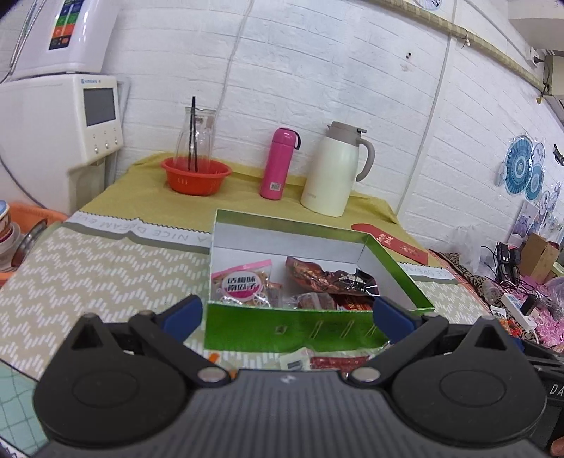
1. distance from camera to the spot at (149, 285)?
Depth: 29.8 cm.
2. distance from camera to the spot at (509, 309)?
Depth: 65.7 cm.
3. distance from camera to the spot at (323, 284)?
Depth: 35.3 cm.
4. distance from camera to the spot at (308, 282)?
Depth: 34.9 cm.
